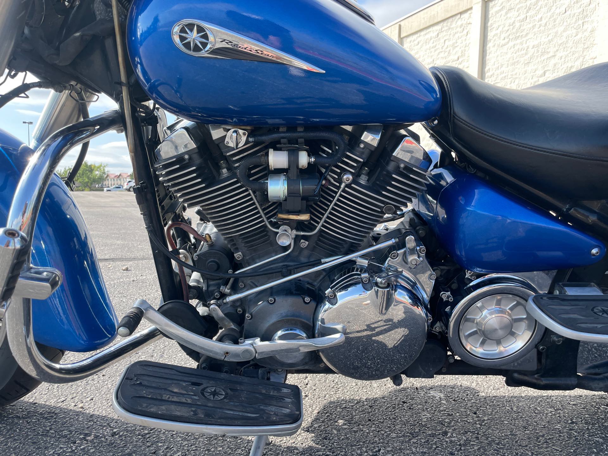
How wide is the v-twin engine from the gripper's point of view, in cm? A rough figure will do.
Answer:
56
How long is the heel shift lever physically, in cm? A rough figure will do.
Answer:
39
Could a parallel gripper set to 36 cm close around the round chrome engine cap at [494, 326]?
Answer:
Yes
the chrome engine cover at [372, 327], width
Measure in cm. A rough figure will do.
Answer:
20
